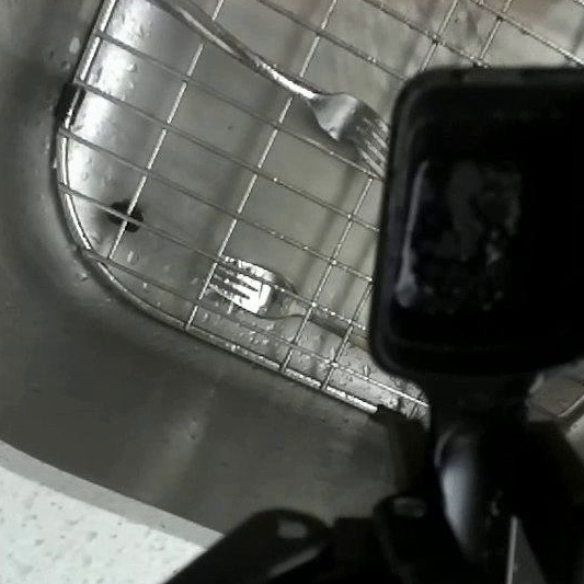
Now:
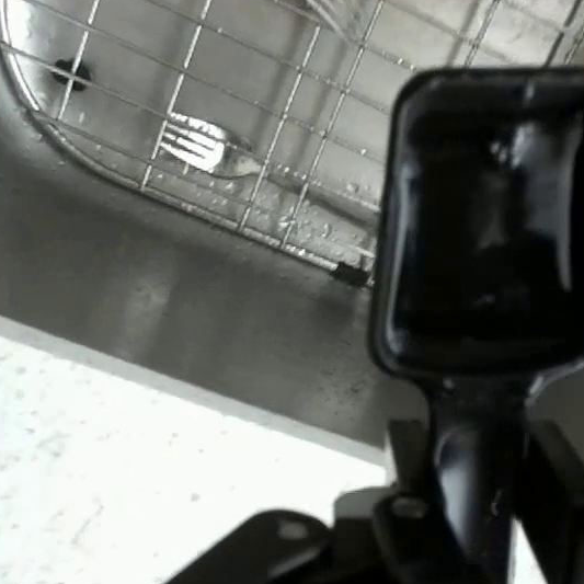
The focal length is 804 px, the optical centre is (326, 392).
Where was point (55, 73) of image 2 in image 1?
[109, 214]
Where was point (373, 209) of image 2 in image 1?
hidden
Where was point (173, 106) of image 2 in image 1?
[224, 249]
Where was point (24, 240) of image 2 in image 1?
[81, 385]
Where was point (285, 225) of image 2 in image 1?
[326, 366]
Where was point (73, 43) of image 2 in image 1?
[131, 186]
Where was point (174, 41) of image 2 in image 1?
[229, 187]
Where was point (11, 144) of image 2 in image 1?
[60, 281]
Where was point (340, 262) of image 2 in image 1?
[379, 404]
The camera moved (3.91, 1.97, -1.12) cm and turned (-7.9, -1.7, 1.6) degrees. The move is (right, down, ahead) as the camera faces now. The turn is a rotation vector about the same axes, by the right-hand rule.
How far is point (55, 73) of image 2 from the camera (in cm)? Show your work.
Match in image 1: (109, 214)
Lens distortion: small
With the camera's turn undone = (109, 214) rotated by (7.9, 1.7, -1.6) degrees = (120, 101)
Parallax in x = 120 - 55 = 65 px
Pixels from centre = 120 - 326 = -206 px
Depth = (focal length × move right - pixels from centre × move ahead) / parallax = (804 × 3.91 - (-206) × (-1.12)) / 65 = (3143.64 - 230.72) / 65 = 2912.92 / 65 = 44.8 cm
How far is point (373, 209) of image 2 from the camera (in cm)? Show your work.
Match in image 1: hidden, so can't triangulate
Depth ≈ 50.5 cm
